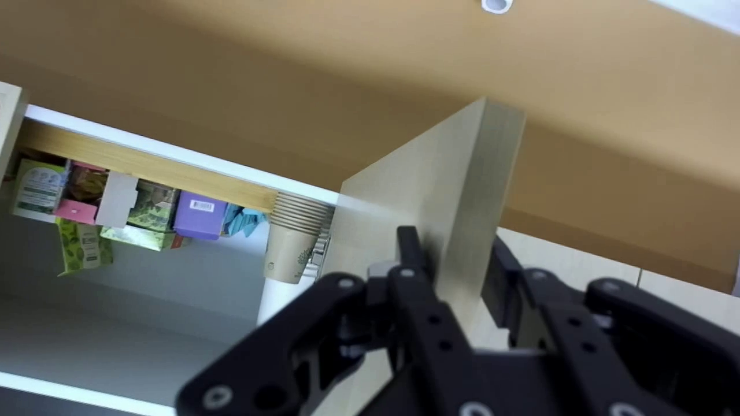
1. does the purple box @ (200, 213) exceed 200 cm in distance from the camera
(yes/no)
no
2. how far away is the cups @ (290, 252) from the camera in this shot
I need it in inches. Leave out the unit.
21.8
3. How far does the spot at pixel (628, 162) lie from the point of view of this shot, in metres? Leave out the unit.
0.960
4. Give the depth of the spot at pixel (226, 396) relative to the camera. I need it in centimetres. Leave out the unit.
8.0
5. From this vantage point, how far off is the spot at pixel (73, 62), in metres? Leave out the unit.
0.775
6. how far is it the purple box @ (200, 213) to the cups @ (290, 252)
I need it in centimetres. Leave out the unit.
19.3
